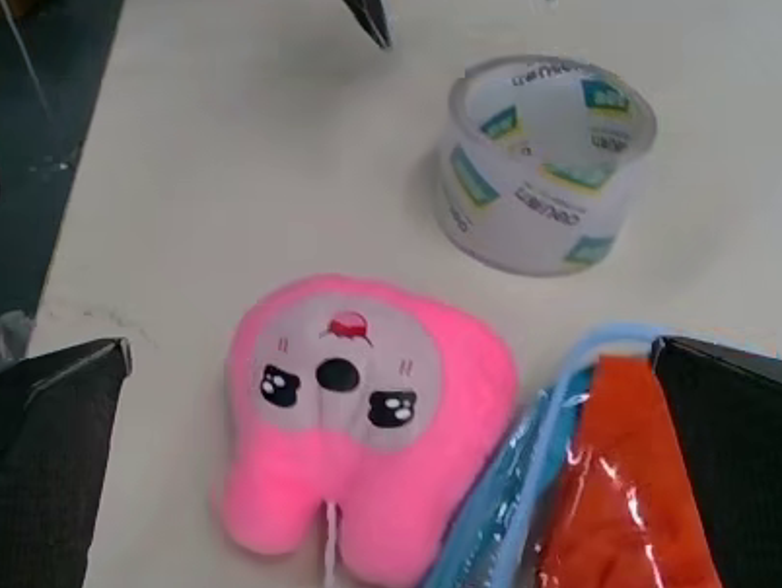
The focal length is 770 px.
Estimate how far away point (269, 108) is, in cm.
41.6
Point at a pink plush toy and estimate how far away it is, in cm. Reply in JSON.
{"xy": [372, 398], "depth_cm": 23.1}
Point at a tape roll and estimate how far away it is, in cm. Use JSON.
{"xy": [580, 115], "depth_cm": 33.9}
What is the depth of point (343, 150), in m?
0.388
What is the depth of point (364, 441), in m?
0.231
